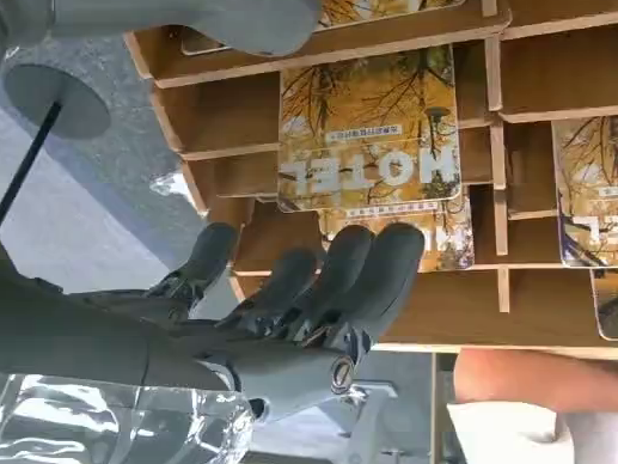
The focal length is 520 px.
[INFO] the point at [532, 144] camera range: 16 cm
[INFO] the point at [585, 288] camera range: 18 cm
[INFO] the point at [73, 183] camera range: 177 cm
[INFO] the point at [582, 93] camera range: 14 cm
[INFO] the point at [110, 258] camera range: 225 cm
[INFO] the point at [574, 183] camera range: 15 cm
